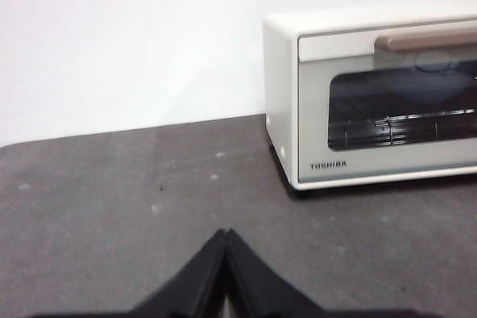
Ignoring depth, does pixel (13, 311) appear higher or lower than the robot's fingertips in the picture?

Pixel (13, 311) is lower in the picture.

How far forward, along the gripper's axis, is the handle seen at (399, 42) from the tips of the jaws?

244 mm along the approach axis.

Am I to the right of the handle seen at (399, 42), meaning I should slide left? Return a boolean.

false

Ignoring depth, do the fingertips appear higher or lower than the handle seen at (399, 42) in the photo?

In the photo, the fingertips appear lower than the handle seen at (399, 42).

